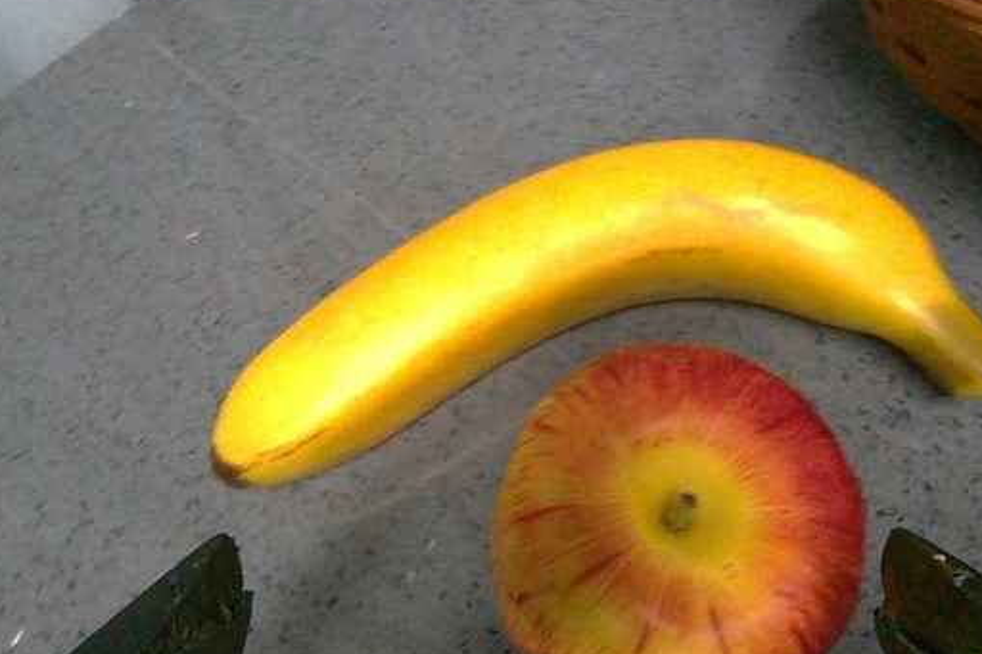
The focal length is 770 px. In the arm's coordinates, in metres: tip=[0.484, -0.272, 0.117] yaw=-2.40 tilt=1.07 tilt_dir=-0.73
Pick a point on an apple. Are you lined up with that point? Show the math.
Apple: pixel (678, 534)
Where the gripper would land if it went straight down: (554, 593)
Offset right in the picture ≈ 0.020 m
Offset up in the picture ≈ 0.009 m
Picture right, in the arm's axes = (cos(yaw), sin(yaw)) = (cos(-2.40), sin(-2.40)) = (-0.737, -0.675)
Picture up, in the arm's axes = (-sin(yaw), cos(yaw)) = (0.675, -0.737)
Move = offset right · picture right + offset up · picture up = 0.020 · (-0.737, -0.675) + 0.009 · (0.675, -0.737) = (-0.009, -0.020) m
Goal = tip + move = (0.484, -0.272) + (-0.009, -0.020) = (0.475, -0.292) m
Distance to move = √((-0.009)² + (-0.020)²) = 0.022 m
Lined up (within 0.02 m)? 0.022 ≥ 0.02, so no
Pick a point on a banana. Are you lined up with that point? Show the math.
Banana: pixel (593, 284)
Where the gripper would land if it went straight down: (554, 593)
Offset right in the picture ≈ 0.011 m
Offset up in the picture ≈ 0.085 m
Picture right, in the arm's axes = (cos(yaw), sin(yaw)) = (cos(-2.40), sin(-2.40)) = (-0.737, -0.675)
Picture up, in the arm's axes = (-sin(yaw), cos(yaw)) = (0.675, -0.737)
Move = offset right · picture right + offset up · picture up = 0.011 · (-0.737, -0.675) + 0.085 · (0.675, -0.737) = (0.049, -0.070) m
Goal = tip + move = (0.484, -0.272) + (0.049, -0.070) = (0.533, -0.342) m
Distance to move = √(0.049² + (-0.070)²) = 0.085 m
Lined up (within 0.02 m)? 0.085 ≥ 0.02, so no
